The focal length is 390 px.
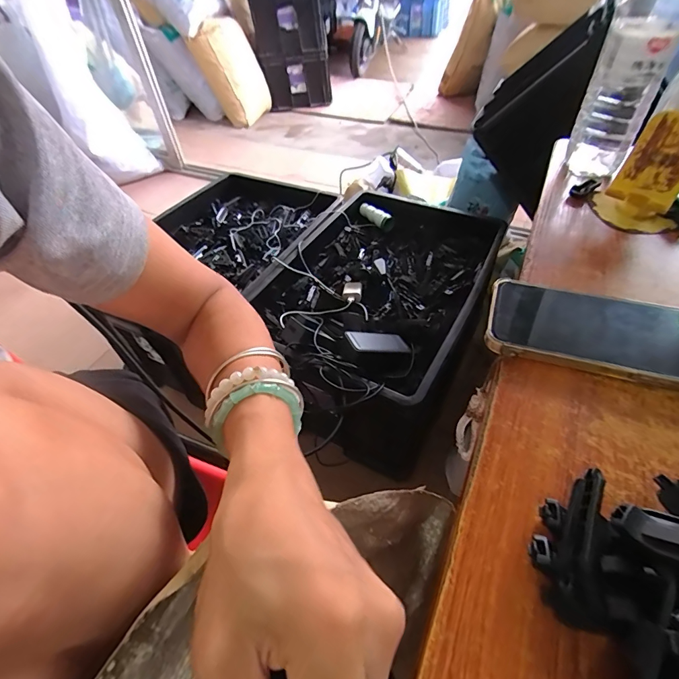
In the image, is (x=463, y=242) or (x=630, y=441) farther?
(x=463, y=242)

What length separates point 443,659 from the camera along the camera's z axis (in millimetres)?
183

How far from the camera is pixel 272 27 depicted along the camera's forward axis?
218.1 centimetres

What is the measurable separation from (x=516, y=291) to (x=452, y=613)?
0.792 feet

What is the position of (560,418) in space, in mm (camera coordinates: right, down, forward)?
(153, 54, 262)

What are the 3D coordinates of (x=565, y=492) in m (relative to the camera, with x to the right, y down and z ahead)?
(0.137, 0.092, 0.230)

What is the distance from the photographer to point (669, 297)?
33.3 centimetres

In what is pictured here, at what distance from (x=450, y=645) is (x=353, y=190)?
1.26m

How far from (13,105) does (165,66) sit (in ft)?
9.04

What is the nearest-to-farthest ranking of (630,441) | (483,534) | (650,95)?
(483,534), (630,441), (650,95)

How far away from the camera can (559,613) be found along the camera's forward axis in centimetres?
19.0

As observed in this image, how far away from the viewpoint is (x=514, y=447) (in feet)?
0.82

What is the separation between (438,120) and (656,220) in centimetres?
221.4

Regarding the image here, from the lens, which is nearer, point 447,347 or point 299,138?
point 447,347

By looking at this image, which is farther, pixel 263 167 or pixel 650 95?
pixel 263 167

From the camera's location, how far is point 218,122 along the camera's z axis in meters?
2.37

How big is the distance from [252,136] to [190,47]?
0.64 m

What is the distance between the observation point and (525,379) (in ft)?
0.93

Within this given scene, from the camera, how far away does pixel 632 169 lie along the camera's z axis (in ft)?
1.28

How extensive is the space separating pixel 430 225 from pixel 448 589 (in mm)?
930

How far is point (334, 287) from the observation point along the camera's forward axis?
2.909 ft

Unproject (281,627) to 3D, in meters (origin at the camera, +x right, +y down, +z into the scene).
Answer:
(-0.017, 0.087, 0.120)

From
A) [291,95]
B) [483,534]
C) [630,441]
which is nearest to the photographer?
[483,534]
